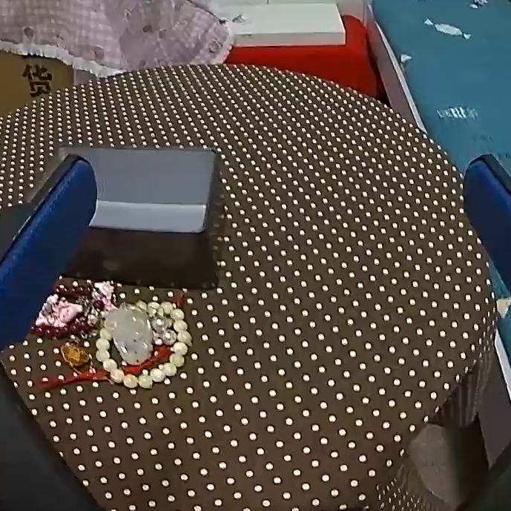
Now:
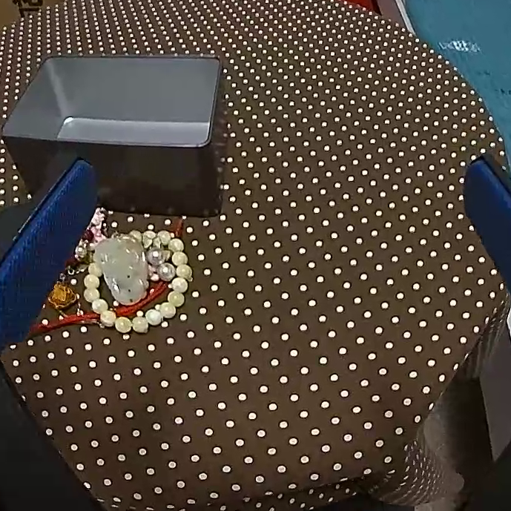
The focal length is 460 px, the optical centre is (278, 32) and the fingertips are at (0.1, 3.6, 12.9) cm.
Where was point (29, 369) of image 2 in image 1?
[46, 417]
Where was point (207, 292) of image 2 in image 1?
[205, 354]
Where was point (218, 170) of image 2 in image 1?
[214, 249]
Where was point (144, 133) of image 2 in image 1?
[149, 217]
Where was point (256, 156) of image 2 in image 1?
[250, 235]
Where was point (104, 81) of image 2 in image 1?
[113, 165]
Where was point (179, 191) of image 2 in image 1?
[180, 268]
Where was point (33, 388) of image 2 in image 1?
[49, 432]
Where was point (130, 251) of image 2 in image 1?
[137, 319]
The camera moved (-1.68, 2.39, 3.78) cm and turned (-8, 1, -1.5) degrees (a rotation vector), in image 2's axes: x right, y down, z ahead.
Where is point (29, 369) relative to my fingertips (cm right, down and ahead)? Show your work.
Match in image 1: (46, 417)
Lens distortion: too large to triangulate
Depth: about 17.7 cm
Right of the camera: about -14.1 cm
Down from the camera: about 19.0 cm
From the fingertips = (right, down, depth) - fingertips = (-14.1, 19.0, 17.7) - (0.1, 3.6, 12.9) = (-14.2, 15.4, 4.8) cm
Between the fingers? no
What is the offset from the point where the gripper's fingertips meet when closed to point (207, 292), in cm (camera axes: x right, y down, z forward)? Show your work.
Match in image 1: (205, 354)
Lens distortion: too large to triangulate
Depth: about 23.9 cm
Right of the camera: about -4.2 cm
Down from the camera: about 15.4 cm
From the fingertips = (right, down, depth) - fingertips = (-4.2, 15.4, 23.9) - (0.1, 3.6, 12.9) = (-4.3, 11.8, 11.0) cm
Between the fingers? no
